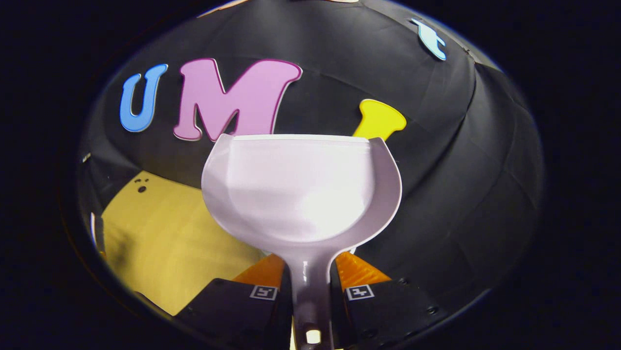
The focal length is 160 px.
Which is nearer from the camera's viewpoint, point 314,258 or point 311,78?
point 314,258

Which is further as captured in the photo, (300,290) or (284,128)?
(284,128)

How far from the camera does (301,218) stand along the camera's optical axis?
0.489ft

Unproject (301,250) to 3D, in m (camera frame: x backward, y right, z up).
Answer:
(-0.114, -0.007, -0.070)

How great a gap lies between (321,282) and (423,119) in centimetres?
53.5

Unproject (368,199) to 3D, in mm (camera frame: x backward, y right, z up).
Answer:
(-156, 62, -30)

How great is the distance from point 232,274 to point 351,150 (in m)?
0.471

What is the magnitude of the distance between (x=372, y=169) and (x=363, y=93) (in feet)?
0.948

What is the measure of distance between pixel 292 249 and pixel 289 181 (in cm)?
7.8

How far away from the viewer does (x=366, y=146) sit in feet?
0.594

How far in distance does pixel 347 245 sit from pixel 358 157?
0.110m

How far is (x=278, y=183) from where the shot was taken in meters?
0.160

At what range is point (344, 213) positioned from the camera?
15.3 cm

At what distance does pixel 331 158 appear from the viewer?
0.172m

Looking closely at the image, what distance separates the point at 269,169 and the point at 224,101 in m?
0.321

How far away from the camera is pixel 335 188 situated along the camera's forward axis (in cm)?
16.2

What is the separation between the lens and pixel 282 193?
157 millimetres

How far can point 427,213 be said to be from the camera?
444 millimetres

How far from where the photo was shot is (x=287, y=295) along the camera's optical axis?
0.059m

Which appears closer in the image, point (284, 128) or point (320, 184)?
point (320, 184)

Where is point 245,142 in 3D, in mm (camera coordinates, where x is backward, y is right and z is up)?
(-176, -79, 46)

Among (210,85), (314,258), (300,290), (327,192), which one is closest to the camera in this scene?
(300,290)

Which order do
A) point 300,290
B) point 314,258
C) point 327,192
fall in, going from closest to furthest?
point 300,290 < point 314,258 < point 327,192
